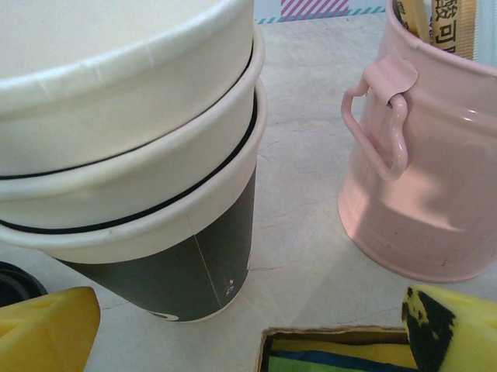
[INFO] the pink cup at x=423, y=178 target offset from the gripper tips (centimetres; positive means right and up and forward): [6, 3, 3]
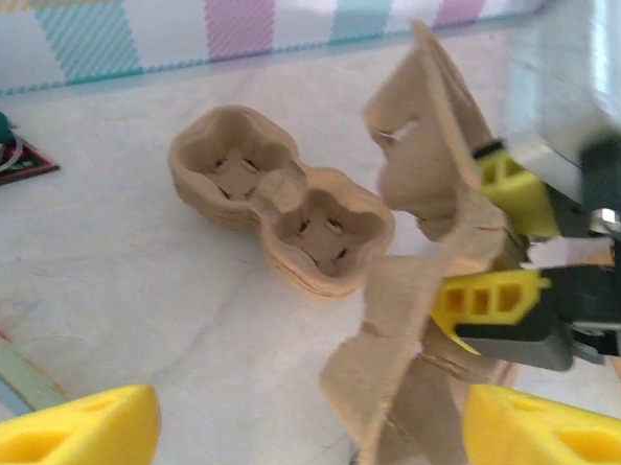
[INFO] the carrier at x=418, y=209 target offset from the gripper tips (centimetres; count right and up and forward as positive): [5, 1, 10]
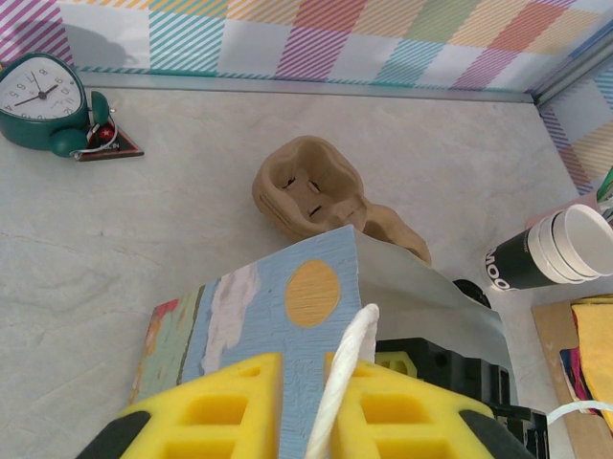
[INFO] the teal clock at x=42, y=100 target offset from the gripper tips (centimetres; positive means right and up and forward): [-26, 3, 32]
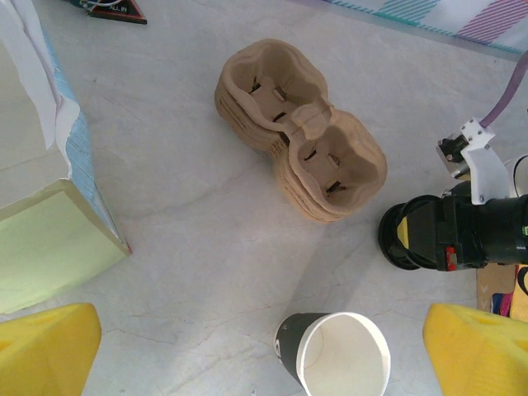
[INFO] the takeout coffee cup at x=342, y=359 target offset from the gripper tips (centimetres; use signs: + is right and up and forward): [9, -24, 17]
